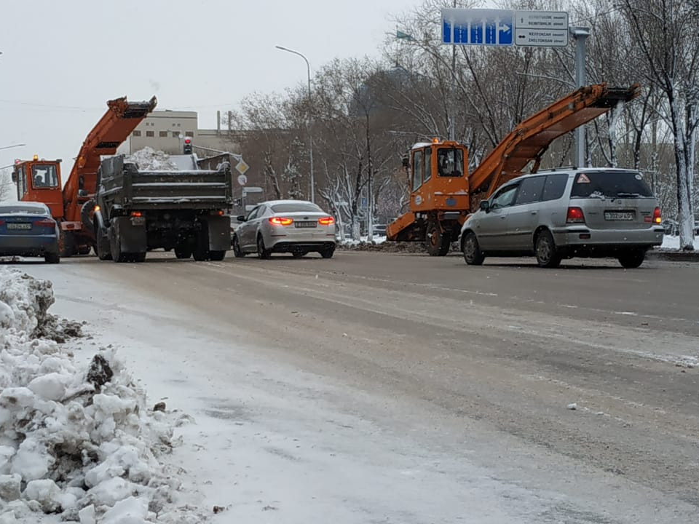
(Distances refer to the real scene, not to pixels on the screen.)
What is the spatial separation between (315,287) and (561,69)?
2859 centimetres

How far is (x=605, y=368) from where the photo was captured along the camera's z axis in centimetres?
681

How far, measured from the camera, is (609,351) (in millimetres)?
7583

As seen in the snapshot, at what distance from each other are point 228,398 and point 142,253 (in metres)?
18.0

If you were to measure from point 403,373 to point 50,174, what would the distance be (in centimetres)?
2643

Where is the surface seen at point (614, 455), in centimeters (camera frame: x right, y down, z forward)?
(123, 90, 450)

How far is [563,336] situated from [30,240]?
1784cm

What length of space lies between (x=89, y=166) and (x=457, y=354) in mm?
23147

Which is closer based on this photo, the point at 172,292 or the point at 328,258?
the point at 172,292

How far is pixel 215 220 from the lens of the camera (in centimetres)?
2329

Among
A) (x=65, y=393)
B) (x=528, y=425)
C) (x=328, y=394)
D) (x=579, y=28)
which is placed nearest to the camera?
(x=65, y=393)

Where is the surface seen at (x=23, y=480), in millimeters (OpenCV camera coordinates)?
(-1218, 818, 3672)

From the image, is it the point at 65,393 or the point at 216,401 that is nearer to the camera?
the point at 65,393

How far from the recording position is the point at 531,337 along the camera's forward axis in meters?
8.44

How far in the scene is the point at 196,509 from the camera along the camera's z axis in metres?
3.64

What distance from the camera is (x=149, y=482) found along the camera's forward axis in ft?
12.2

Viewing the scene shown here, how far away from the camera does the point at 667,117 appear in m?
43.5

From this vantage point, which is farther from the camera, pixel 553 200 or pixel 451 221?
pixel 451 221

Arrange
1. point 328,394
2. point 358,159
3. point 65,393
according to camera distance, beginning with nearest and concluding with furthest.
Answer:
point 65,393, point 328,394, point 358,159

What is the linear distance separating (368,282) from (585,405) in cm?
1001

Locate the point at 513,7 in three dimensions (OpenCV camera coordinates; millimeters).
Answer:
(6570, -10182, 38867)

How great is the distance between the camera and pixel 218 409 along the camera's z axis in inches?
219

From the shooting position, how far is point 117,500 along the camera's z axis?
3.51 meters
